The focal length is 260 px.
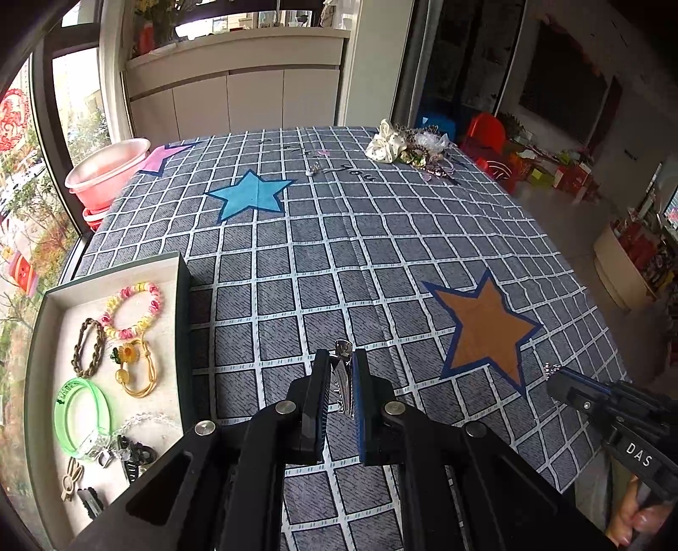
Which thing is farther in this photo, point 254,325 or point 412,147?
point 412,147

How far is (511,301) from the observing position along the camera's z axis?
0.865 feet

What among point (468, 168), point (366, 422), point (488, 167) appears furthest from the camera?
point (488, 167)

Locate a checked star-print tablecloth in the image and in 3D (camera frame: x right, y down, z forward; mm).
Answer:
[360, 254], at (20, -37, 276)

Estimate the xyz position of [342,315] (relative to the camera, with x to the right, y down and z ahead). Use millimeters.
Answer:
(0, 22, 228)

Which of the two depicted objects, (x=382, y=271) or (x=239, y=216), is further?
(x=239, y=216)

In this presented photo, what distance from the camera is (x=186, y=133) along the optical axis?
3.362 feet

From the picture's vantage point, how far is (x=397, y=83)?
1.020m

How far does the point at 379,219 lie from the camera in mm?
317

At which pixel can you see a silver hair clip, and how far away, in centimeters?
(342, 373), 12.7 centimeters

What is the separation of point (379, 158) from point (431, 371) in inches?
14.82

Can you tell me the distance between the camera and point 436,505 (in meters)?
0.041

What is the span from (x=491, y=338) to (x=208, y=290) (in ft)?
0.931

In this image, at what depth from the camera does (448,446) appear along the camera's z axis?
6.3 centimetres

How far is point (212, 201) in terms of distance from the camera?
313 mm

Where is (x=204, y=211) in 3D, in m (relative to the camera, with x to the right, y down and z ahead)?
(-0.180, -0.103, 0.299)

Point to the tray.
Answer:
[43,322]

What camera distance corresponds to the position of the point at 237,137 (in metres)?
0.467

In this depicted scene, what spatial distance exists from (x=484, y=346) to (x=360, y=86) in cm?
132.7

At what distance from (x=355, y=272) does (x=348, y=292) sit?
26 millimetres
